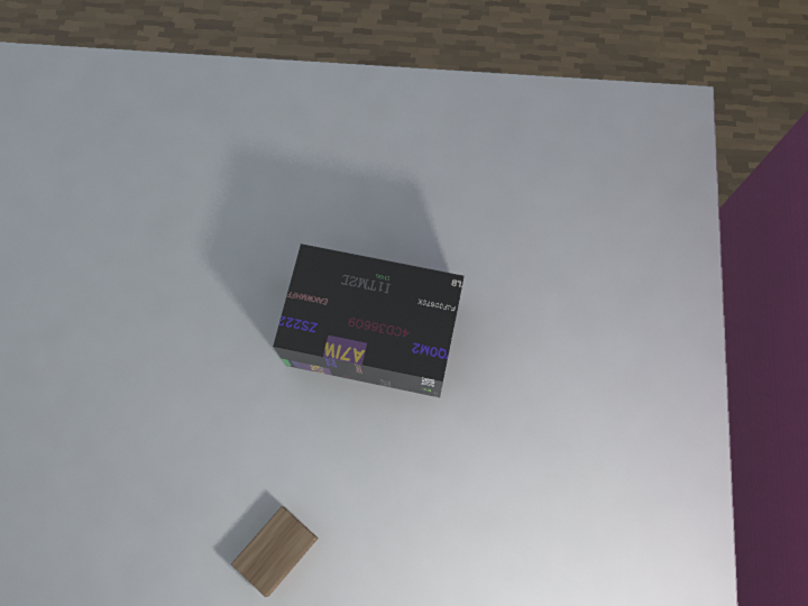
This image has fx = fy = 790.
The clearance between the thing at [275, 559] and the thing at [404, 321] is 14.0 centimeters.
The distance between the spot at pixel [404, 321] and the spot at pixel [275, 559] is 25.9 centimeters.
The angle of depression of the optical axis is 72 deg.
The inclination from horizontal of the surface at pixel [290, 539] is 0 deg.
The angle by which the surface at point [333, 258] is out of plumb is 90 deg.
